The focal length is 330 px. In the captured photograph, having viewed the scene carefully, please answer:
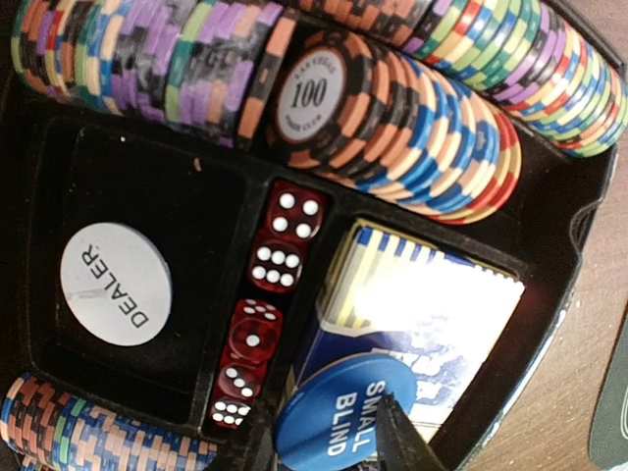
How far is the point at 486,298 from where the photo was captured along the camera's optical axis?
3.84 inches

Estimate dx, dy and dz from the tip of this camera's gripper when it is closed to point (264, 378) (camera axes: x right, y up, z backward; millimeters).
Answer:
(-21, 7, -11)

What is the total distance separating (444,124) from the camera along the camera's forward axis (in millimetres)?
72

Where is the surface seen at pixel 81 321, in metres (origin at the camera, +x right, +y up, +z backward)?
(-0.093, -0.029, -0.102)

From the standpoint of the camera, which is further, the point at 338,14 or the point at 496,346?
the point at 496,346

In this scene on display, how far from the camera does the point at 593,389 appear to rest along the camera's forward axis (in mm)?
171

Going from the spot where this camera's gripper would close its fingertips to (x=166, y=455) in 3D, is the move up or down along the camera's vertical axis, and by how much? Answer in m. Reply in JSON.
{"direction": "down", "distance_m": 0.024}

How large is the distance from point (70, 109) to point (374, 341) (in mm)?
116

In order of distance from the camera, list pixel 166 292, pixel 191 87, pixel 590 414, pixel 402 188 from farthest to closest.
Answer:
pixel 590 414, pixel 166 292, pixel 402 188, pixel 191 87

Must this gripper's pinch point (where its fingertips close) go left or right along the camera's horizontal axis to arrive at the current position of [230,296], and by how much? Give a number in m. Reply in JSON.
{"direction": "left", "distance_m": 0.030}

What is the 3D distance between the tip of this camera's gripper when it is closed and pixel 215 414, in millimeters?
43

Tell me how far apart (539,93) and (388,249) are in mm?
65

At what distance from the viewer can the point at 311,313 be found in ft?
0.33

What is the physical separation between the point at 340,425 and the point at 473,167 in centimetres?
7.9

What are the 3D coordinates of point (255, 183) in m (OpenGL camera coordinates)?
(-0.018, 0.016, -0.086)

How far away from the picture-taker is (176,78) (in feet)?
0.19

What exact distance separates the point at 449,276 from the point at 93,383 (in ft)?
0.44

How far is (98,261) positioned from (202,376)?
2.16 inches

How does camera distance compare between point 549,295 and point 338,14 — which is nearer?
point 338,14

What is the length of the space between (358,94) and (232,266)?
0.06 meters

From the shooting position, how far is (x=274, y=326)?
10.0 centimetres

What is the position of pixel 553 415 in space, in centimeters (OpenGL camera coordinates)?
(15.9, -11.7, -16.9)

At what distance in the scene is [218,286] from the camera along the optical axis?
0.10 m

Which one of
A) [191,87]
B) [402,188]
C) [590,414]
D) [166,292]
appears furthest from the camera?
[590,414]

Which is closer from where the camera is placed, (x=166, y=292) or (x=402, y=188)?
(x=402, y=188)

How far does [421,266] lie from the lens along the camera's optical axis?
0.09 metres

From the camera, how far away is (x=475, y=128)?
7.4 centimetres
